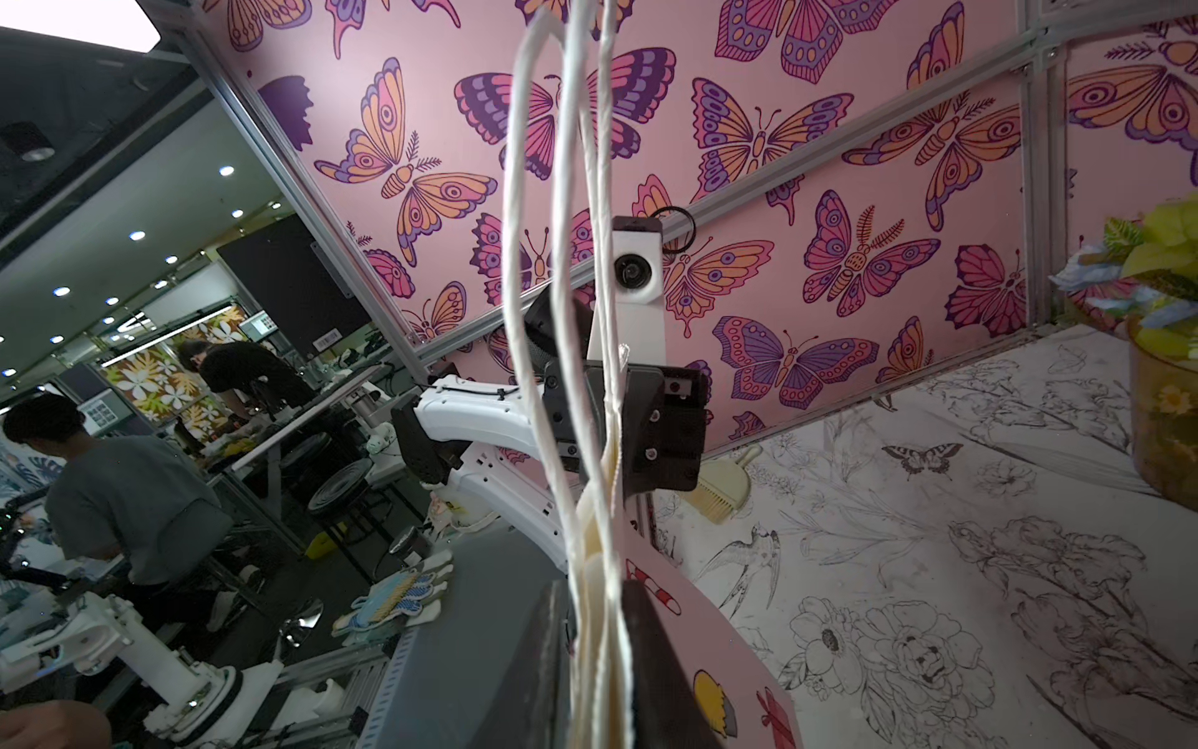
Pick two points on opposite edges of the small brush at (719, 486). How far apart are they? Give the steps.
Real size ≈ 14.4 cm
Opposite edges: (699, 513), (750, 448)
Size in pixels = √((750 − 699)² + (513 − 448)²) = 83 px
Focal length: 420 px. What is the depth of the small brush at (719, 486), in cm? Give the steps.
Depth = focal length × real size / size in pixels = 420 × 14.4 / 83 = 72.9 cm
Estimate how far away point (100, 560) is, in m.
1.940
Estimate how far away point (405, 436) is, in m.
0.489
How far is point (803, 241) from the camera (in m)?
0.681
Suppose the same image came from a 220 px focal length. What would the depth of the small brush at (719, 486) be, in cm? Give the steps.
Depth = focal length × real size / size in pixels = 220 × 14.4 / 83 = 38.2 cm
